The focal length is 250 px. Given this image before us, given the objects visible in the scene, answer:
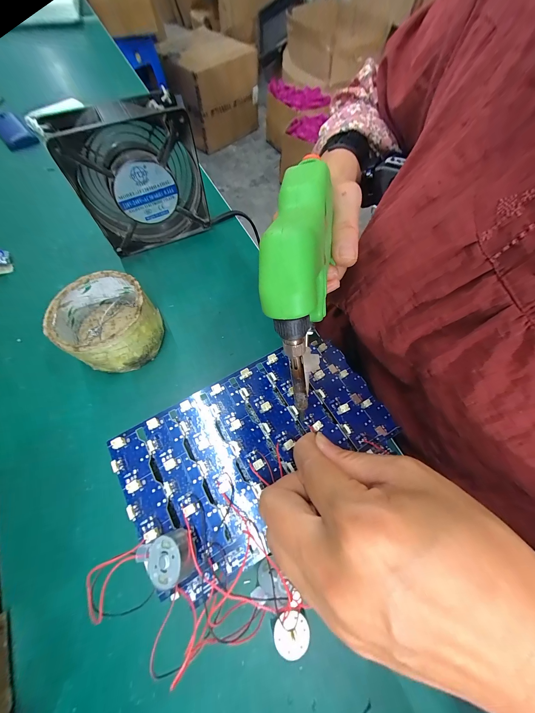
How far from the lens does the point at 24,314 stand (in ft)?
0.872

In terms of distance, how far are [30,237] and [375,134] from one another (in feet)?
1.351

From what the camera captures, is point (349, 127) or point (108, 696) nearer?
point (108, 696)

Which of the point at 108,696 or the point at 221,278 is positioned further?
the point at 221,278

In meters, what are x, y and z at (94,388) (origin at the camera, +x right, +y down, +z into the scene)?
(-0.161, 0.029, 0.233)

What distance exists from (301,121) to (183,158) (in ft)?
5.082

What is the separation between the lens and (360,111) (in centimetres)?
26.4

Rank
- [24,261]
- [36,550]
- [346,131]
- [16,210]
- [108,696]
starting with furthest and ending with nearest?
[16,210], [24,261], [346,131], [36,550], [108,696]

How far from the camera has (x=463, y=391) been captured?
158mm

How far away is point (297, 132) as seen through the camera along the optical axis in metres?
1.367

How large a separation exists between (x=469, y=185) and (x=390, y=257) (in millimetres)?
56

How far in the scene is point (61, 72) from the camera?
687 millimetres

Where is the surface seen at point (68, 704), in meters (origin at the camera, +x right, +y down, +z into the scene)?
(-0.120, 0.211, 0.152)

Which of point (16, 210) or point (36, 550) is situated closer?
point (36, 550)

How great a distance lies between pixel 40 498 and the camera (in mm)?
194

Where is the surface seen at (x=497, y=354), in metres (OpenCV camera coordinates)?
(0.132, -0.001, 0.144)

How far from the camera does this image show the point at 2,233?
1.027 ft

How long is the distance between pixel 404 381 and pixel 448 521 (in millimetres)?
125

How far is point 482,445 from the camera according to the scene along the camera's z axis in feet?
0.494

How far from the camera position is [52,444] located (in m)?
0.211

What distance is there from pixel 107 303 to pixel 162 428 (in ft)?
0.545

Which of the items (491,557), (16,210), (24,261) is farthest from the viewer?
(16,210)

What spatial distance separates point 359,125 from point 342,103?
71 mm
